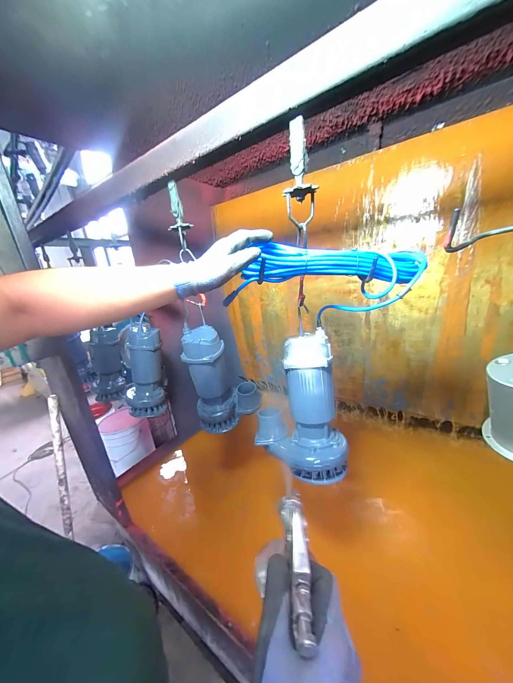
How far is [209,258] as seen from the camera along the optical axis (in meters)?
0.430

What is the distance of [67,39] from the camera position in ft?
1.936

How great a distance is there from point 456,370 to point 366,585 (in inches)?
36.67

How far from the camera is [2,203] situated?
69.6 cm

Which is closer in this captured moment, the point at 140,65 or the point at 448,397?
the point at 140,65

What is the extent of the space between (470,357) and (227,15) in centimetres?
139.5

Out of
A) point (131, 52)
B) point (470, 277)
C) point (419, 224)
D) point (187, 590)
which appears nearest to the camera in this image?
point (131, 52)

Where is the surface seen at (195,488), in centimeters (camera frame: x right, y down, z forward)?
(-35.3, 85.4, 137.9)

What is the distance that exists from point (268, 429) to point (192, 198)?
67.39 inches

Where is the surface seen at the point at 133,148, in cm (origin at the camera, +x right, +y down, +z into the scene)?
(-51.5, -80.0, 103.5)

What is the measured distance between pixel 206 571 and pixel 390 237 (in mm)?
1673

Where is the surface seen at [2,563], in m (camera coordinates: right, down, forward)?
(-0.202, 0.178, 0.189)

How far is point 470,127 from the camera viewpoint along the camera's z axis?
87.3cm

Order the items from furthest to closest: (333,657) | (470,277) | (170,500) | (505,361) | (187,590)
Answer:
(170,500)
(470,277)
(187,590)
(505,361)
(333,657)

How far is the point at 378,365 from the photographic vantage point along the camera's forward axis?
127.6 centimetres

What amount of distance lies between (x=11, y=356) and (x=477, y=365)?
5.619 feet

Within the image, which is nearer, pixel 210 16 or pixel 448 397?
pixel 210 16

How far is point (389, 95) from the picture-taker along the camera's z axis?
3.001 ft

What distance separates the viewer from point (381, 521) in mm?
1030

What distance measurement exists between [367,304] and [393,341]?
22.0cm

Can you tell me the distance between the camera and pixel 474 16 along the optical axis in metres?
0.314

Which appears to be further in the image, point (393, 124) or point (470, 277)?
point (393, 124)

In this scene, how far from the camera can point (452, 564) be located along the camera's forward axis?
2.794ft
